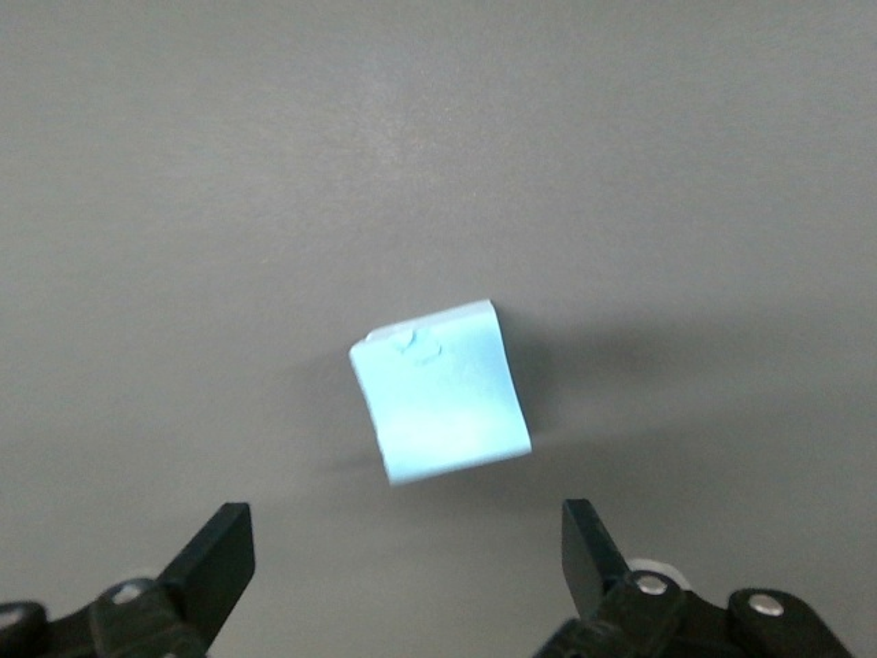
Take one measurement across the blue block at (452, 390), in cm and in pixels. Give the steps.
Physical size ~ 6.0 cm
Edges: (369, 413), (512, 374)
Apparent size = sqrt((512 - 369)**2 + (413 - 374)**2) = 148 px
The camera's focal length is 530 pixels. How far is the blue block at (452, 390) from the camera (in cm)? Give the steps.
Distance = focal length * physical size / apparent size = 530 * 6.0 / 148 = 21.5 cm
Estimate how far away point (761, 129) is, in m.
0.245
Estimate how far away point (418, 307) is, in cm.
26.5
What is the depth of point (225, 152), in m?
0.259
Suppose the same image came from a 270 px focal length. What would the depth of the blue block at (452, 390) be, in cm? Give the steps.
Distance = focal length * physical size / apparent size = 270 * 6.0 / 148 = 10.9 cm
